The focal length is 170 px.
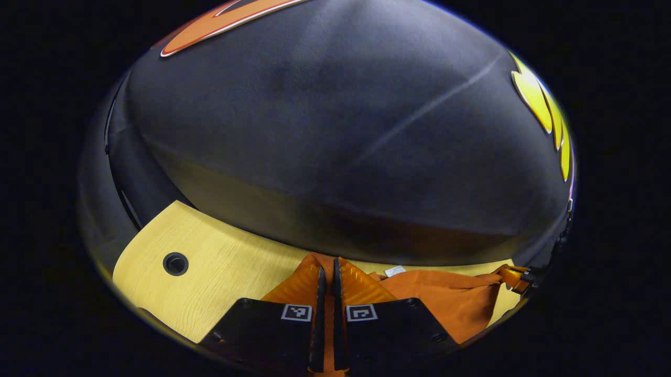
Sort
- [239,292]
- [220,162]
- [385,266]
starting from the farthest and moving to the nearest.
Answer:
[385,266] > [239,292] > [220,162]

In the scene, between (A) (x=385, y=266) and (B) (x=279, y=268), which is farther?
(A) (x=385, y=266)

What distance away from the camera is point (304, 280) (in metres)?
0.10

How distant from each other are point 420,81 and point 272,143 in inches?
4.49

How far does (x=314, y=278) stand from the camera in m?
0.11

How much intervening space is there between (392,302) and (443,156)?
11.3 cm

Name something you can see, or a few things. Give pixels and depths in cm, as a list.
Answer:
- wooden table (220, 266): 19.5 cm

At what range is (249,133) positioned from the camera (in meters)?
0.11

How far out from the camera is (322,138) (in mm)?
105

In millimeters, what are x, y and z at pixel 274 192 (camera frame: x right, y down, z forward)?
(-56, 0, 152)

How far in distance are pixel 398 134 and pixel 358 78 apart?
49 mm

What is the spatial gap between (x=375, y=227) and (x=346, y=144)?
10.6cm

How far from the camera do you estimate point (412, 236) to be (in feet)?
0.57

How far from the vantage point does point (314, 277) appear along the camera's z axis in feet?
0.36

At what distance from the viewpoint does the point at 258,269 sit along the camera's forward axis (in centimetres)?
21.5

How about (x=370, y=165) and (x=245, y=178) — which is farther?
(x=245, y=178)

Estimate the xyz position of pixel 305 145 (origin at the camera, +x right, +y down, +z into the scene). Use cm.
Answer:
(-1.9, -3.7, 11.0)

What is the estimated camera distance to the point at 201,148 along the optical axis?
4.71 inches
